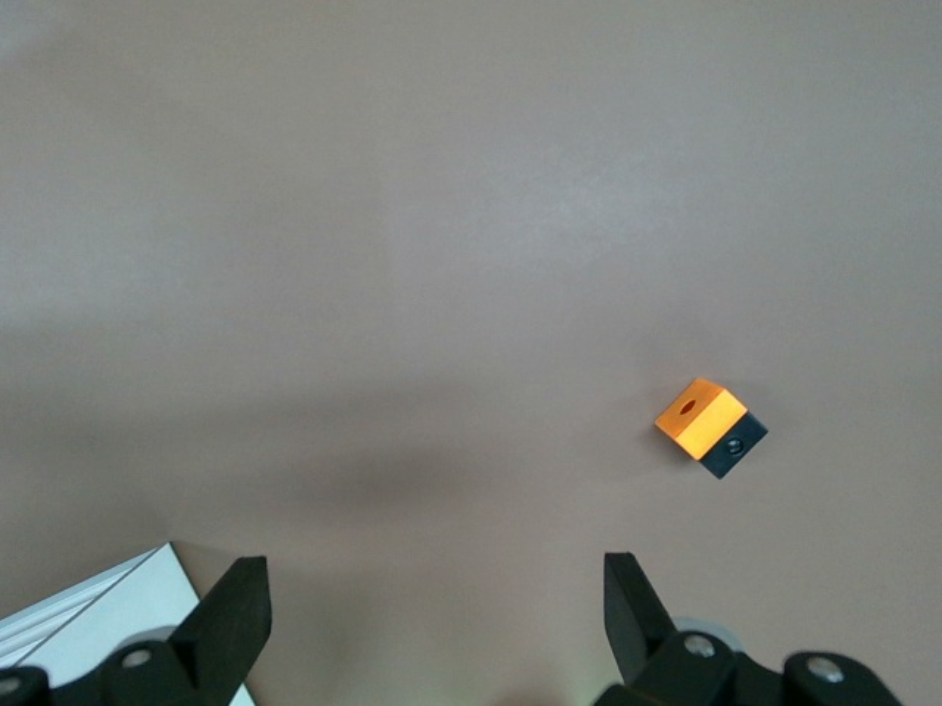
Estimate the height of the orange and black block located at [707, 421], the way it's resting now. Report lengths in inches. 3.0
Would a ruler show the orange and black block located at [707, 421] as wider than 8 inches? No.
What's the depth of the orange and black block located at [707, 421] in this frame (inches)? 22.4
